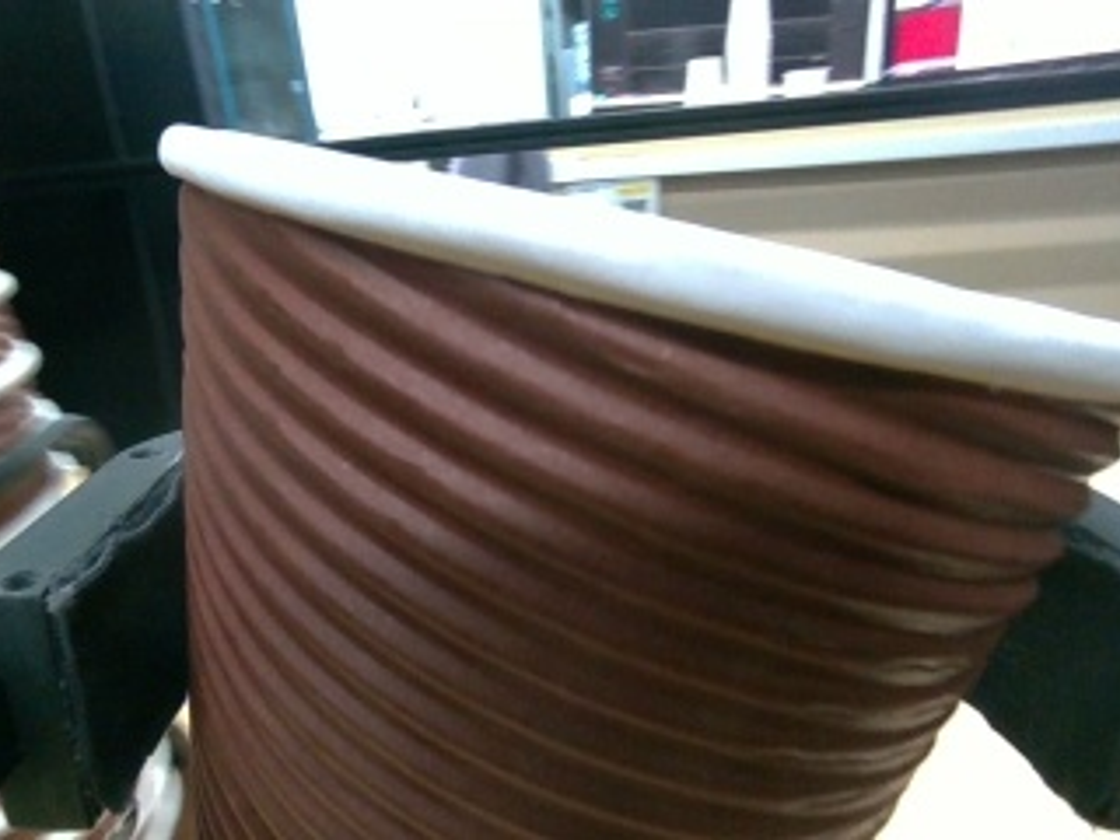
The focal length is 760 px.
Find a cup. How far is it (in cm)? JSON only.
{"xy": [631, 526], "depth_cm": 5.1}
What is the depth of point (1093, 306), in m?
1.378
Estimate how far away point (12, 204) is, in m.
1.297
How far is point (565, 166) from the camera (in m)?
1.441
